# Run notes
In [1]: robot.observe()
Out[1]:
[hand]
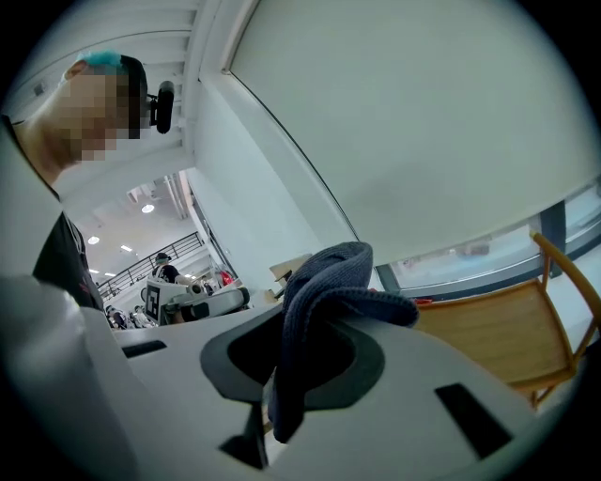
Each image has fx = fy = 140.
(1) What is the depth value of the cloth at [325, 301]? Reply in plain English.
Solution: Depth: 7.9 cm.
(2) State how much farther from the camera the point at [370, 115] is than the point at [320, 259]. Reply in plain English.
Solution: The point at [370, 115] sits 31.7 cm further back.
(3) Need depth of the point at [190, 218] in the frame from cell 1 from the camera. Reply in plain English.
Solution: It's about 640.2 cm away.
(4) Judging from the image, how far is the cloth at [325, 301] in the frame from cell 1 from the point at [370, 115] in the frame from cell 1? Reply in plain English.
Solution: It's about 66.3 cm.
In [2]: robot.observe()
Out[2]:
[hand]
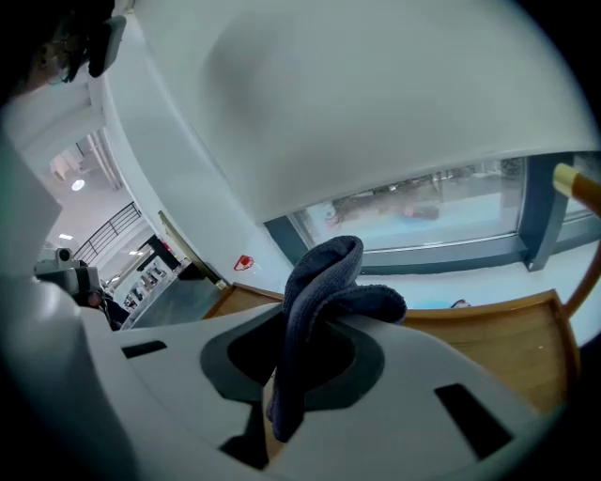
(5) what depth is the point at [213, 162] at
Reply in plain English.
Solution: The depth is 41.2 cm.
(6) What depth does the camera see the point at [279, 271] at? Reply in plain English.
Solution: The point at [279, 271] sits about 57.4 cm away.
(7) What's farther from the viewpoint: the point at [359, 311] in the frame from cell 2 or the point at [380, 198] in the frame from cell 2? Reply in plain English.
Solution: The point at [380, 198] in the frame from cell 2, I'd say.
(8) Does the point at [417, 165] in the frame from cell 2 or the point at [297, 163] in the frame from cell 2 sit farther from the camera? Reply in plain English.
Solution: The point at [297, 163] in the frame from cell 2.
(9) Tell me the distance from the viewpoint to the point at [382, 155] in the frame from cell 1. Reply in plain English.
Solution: It's about 46.5 cm away.
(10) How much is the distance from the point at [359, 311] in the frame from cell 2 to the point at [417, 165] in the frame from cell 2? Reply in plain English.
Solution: 24.1 cm
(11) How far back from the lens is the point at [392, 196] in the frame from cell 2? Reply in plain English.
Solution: Somewhere near 65.6 cm.
